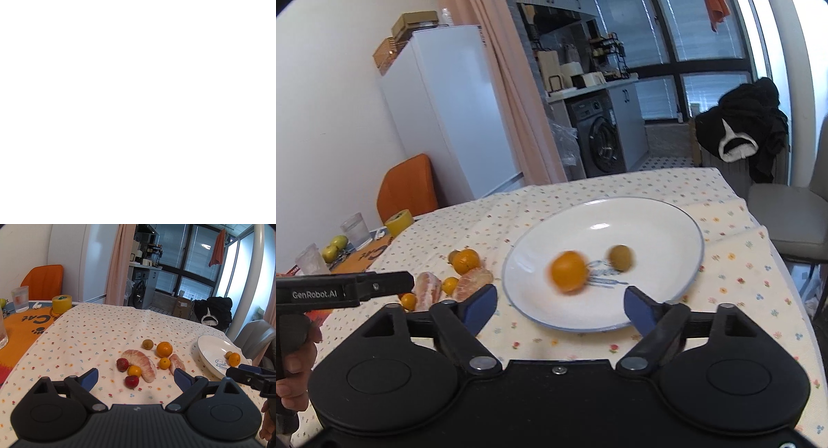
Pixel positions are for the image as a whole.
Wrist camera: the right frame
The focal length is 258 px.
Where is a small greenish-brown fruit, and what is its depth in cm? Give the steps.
Pixel: (621, 258)
Edges: (615, 245), (627, 271)
Apparent span = √((627 - 615)² + (271 - 245)²) = 29 px
Real span ≈ 3.0 cm
Depth = focal length × real span / apparent span = 258 × 3.0 / 29 = 26.7 cm
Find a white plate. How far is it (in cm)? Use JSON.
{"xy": [656, 220], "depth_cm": 29.0}
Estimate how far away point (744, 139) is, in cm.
80.0
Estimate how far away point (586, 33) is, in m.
2.22
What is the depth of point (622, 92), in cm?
210.7
